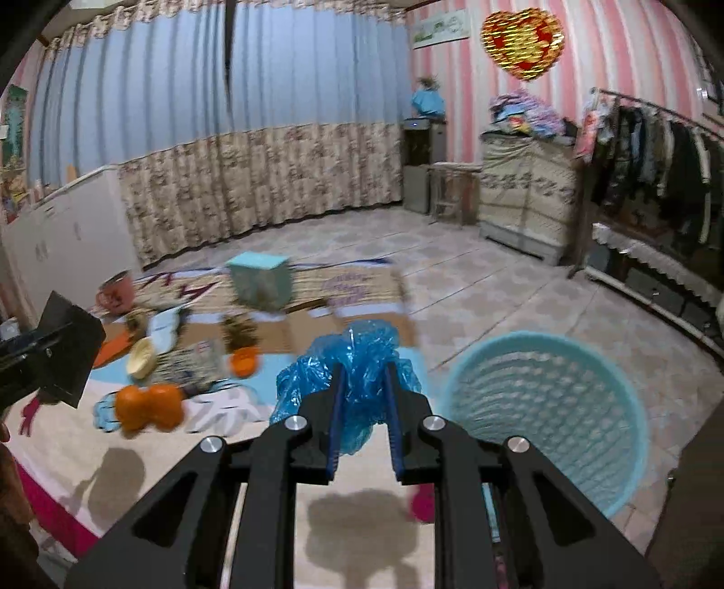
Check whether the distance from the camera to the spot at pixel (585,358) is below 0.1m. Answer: No.
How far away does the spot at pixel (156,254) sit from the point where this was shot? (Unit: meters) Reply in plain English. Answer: The spot at pixel (156,254) has a depth from the camera of 1.91m.
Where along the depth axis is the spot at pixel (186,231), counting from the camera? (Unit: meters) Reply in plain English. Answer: The spot at pixel (186,231) lies at roughly 2.03m from the camera.
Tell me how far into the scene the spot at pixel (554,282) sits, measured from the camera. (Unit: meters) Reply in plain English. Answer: The spot at pixel (554,282) sits 1.46m from the camera.
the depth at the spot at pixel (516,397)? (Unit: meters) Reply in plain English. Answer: Relative to the camera, the spot at pixel (516,397) sits at a depth of 0.34m.
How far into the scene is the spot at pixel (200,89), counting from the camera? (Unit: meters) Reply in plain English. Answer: The spot at pixel (200,89) lies at roughly 1.50m from the camera.
